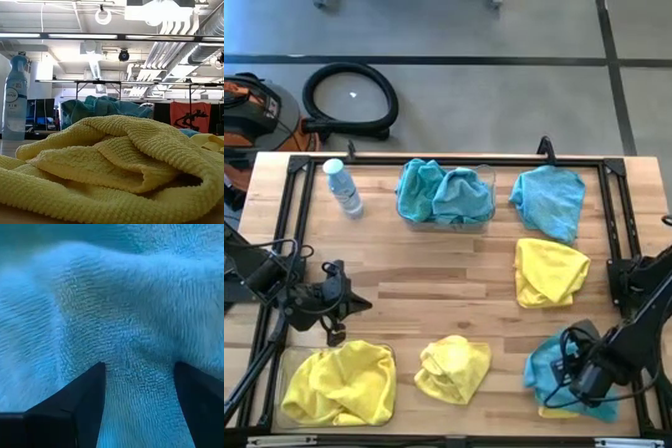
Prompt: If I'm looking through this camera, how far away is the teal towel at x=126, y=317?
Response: about 107 millimetres

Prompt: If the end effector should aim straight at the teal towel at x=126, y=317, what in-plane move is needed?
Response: 9 millimetres to the left, 28 millimetres up

